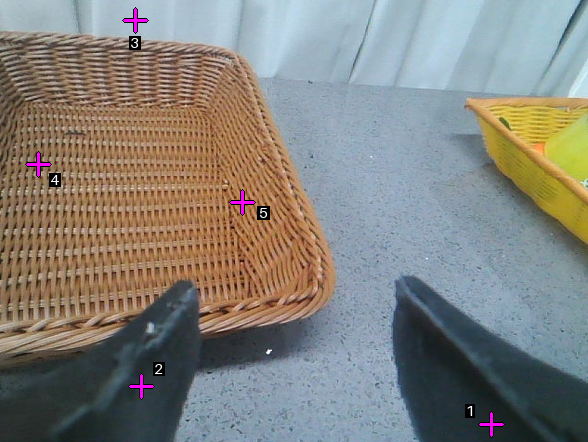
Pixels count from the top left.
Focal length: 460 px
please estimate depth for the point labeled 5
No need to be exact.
Roughly 35 cm.

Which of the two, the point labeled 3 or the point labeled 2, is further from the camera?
The point labeled 3 is farther.

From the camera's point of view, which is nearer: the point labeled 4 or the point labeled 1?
Looks like the point labeled 1.

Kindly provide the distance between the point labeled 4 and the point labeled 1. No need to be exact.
Best guess: 38 cm.

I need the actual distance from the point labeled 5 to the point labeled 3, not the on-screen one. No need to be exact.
~30 cm

